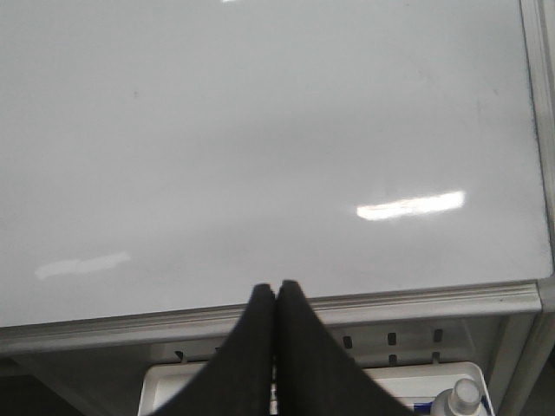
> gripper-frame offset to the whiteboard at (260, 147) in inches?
0.5 inches to the left / 0.2 inches up / 7.0 inches forward.
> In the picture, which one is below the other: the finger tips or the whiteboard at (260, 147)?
The finger tips.
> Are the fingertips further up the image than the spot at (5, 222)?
No.
